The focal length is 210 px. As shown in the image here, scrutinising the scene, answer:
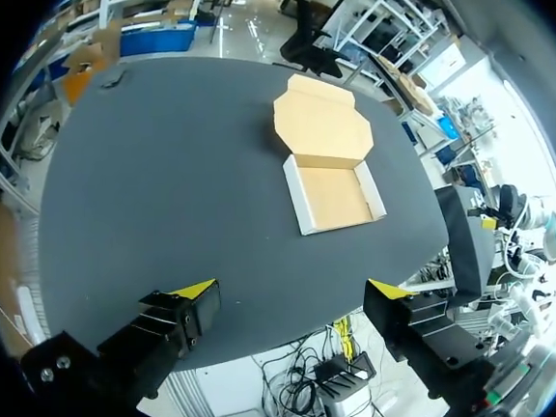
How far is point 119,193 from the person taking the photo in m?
0.253

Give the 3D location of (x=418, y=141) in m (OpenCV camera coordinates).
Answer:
(2.323, -1.152, 2.670)

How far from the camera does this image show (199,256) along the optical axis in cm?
27.3

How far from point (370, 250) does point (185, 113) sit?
483mm

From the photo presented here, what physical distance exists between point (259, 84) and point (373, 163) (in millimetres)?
383

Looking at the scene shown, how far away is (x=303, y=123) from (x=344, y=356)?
1.217m

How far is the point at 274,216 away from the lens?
1.128 feet

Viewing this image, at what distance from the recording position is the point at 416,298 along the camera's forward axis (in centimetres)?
6.4

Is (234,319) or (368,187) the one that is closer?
(234,319)

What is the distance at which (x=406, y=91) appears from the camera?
1.107 metres

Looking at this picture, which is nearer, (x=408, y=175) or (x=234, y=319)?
(x=234, y=319)

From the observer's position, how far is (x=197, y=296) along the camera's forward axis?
84 mm

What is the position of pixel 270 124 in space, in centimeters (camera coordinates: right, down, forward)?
(-1.8, -18.7, 42.2)

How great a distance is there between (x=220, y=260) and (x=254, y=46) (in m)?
2.652

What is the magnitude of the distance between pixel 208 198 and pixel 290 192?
148mm

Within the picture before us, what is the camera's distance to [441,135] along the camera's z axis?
1397 mm

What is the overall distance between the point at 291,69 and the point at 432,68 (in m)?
3.736

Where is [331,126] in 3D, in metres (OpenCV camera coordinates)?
(0.112, -0.176, 0.400)

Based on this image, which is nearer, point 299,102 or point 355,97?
point 299,102

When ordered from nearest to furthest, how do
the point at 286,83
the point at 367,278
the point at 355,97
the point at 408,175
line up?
1. the point at 367,278
2. the point at 286,83
3. the point at 408,175
4. the point at 355,97

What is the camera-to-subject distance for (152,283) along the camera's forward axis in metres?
0.231

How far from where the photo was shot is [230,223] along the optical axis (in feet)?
1.018

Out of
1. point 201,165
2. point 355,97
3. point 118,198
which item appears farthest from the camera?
point 355,97
